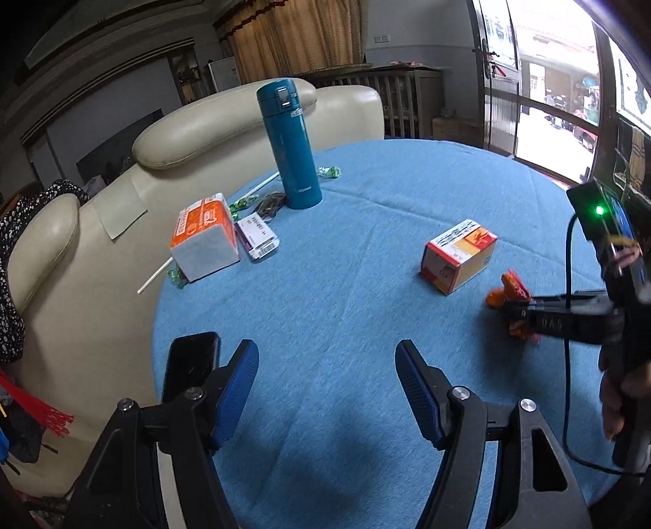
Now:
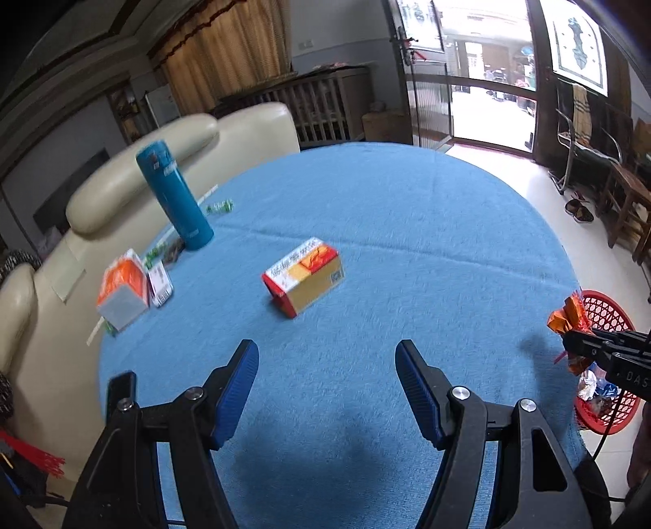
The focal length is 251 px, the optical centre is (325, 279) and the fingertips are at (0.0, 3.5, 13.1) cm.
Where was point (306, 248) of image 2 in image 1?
[467, 227]
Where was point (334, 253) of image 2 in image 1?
[493, 237]
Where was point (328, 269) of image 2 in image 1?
[488, 251]
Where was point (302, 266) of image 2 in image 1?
[468, 242]
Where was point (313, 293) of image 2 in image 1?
[470, 273]
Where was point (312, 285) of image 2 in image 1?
[474, 263]
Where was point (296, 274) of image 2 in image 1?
[467, 249]
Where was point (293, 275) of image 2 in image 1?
[464, 249]
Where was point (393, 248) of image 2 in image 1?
[520, 247]
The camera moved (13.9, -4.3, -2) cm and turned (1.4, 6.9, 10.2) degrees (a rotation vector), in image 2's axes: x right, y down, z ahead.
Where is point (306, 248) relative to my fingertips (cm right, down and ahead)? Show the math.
Match in image 1: (467, 227)
Lens distortion: too large to triangulate
Depth ≈ 28.5 cm
Right of the camera = (x - centre x) × depth / focal length = (306 - 325) × 28.5 / 251 = -2.2 cm
Down from the camera = (y - centre y) × depth / focal length = (248 - 279) × 28.5 / 251 = -3.5 cm
Offset = (right, down, depth) - fingertips = (-2.2, -3.5, 28.5) - (0.0, 3.5, 13.1) = (-2.2, -7.0, 15.4) cm
Between the fingers? no
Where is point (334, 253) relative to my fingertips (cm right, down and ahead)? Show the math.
Match in image 1: (493, 237)
Lens distortion: too large to triangulate
Depth ≈ 27.1 cm
Right of the camera = (x - centre x) × depth / focal length = (334 - 325) × 27.1 / 251 = 1.0 cm
Down from the camera = (y - centre y) × depth / focal length = (253 - 279) × 27.1 / 251 = -2.8 cm
Offset = (right, down, depth) - fingertips = (1.0, -2.8, 27.1) - (0.0, 3.5, 13.1) = (1.0, -6.3, 14.0) cm
Between the fingers? no
